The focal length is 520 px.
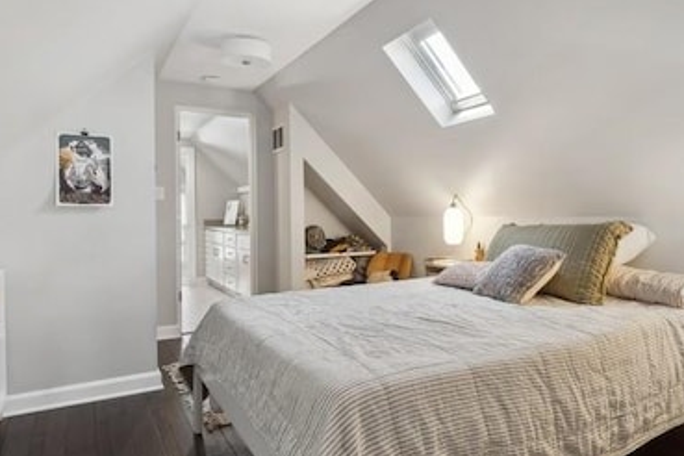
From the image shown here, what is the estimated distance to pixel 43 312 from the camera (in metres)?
3.24

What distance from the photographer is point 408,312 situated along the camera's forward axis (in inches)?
95.9

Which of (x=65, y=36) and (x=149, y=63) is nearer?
(x=65, y=36)

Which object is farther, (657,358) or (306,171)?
(306,171)

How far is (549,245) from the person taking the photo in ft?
9.52

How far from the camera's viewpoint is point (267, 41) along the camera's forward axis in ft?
11.2

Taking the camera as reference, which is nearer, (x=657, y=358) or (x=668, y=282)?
(x=657, y=358)

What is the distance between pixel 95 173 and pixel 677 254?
341 centimetres

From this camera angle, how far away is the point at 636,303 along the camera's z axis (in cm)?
251

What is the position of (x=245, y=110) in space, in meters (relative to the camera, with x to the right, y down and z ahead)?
(-0.86, -1.10, 4.94)

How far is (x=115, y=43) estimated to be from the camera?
2604 millimetres

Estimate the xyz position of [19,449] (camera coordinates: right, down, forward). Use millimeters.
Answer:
(-1499, 1040, 2696)

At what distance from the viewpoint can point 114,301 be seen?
3.42 m

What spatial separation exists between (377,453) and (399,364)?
0.98 ft

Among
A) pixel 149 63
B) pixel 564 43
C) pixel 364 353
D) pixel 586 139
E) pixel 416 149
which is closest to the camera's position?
pixel 364 353

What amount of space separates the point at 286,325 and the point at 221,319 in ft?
1.53

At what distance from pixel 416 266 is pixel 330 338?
2955 mm

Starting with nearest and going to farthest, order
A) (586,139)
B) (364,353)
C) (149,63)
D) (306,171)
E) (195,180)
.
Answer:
(364,353) < (586,139) < (149,63) < (306,171) < (195,180)

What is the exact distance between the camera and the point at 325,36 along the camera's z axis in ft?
11.0

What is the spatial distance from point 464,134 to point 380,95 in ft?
2.22

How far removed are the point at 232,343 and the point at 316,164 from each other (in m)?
2.73

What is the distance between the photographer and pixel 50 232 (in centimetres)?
326

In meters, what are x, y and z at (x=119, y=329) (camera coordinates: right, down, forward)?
(-1.34, 0.62, 3.42)
